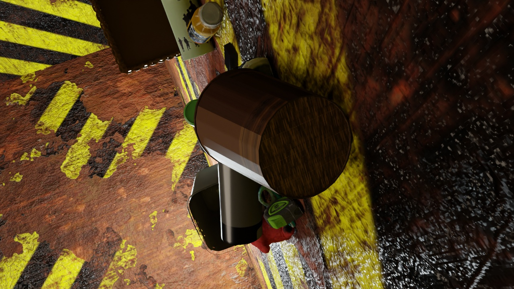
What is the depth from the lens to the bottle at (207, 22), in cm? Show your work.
Opposite edges: (215, 2), (194, 42)
Physical size across the line of sight ≈ 8.5 cm
Size in pixels = √((215 − 194)² + (42 − 2)²) = 45 px
Focal length ≈ 370 px
Depth = focal length × physical size ÷ size in pixels = 370 × 8.5 ÷ 45 = 69.9 cm
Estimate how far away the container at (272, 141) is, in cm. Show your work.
Opposite edges: (200, 94), (345, 167)
Physical size across the line of sight ≈ 18.3 cm
Size in pixels = √((345 − 200)² + (167 − 94)²) = 162 px
Depth = focal length × physical size ÷ size in pixels = 370 × 18.3 ÷ 162 = 41.8 cm
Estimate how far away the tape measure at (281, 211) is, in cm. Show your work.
Opposite edges: (265, 220), (300, 202)
Physical size across the line of sight ≈ 7.1 cm
Size in pixels = √((300 − 265)² + (220 − 202)²) = 39 px
Depth = focal length × physical size ÷ size in pixels = 370 × 7.1 ÷ 39 = 67.4 cm
